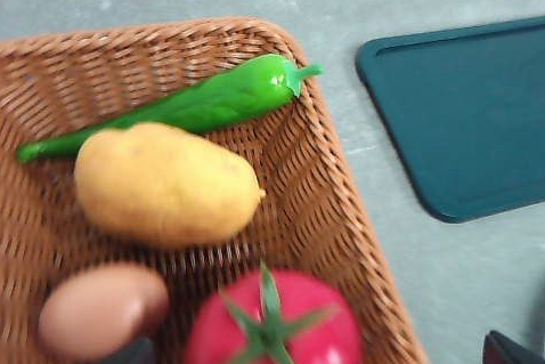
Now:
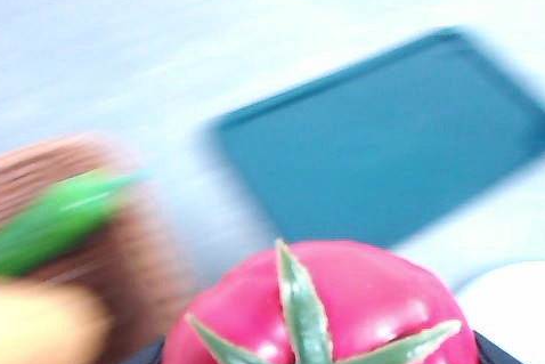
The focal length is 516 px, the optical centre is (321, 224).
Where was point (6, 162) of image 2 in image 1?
[216, 27]
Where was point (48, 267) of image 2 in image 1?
[222, 135]
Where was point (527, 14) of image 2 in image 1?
out of view
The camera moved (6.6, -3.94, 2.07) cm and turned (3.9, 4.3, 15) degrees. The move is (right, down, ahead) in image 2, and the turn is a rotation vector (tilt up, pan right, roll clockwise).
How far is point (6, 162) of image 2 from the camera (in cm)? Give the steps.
Match in image 1: (216, 27)
Lens distortion: small
Without the rotation = (216, 27) rotated by (-3.9, -4.3, -15) degrees = (135, 101)
Disparity in x = 135 - 6 = 129 px
Pixels from centre = 135 - 321 = -186 px
Depth = (focal length × move right - pixels from centre × move ahead) / disparity = (516 × 6.6 - (-186) × 2.07) / 129 = (3405.6 - (-385.02)) / 129 = 3790.62 / 129 = 29.4 cm
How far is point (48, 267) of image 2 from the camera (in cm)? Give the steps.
Match in image 1: (222, 135)
Lens distortion: small
Without the rotation = (222, 135) rotated by (-3.9, -4.3, -15) degrees = (167, 203)
Disparity in x = 167 - 48 = 119 px
Pixels from centre = 167 - 321 = -154 px
Depth = (focal length × move right - pixels from centre × move ahead) / disparity = (516 × 6.6 - (-154) × 2.07) / 119 = (3405.6 - (-318.78)) / 119 = 3724.38 / 119 = 31.3 cm
